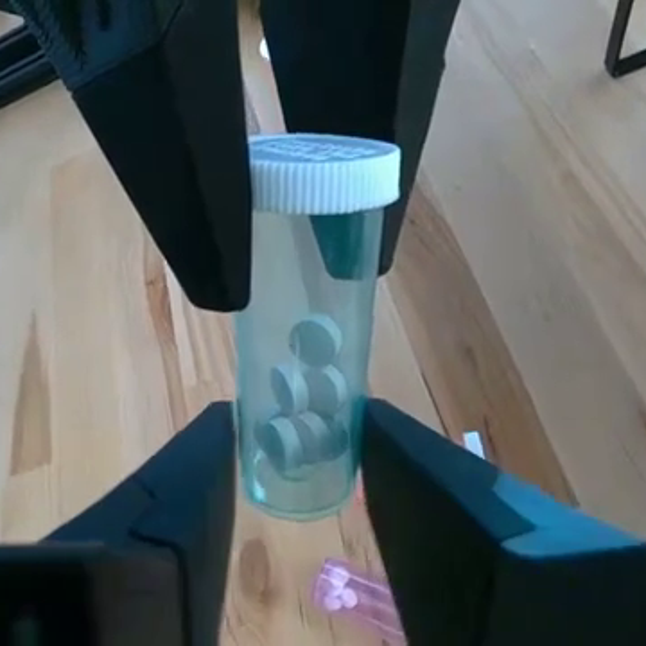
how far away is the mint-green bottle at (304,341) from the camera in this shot ~94 millimeters
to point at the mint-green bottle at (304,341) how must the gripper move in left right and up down left by 2 millimeters; up by 20 millimeters
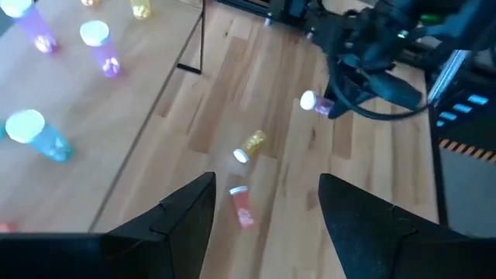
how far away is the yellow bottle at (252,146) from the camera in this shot ~449 millimeters
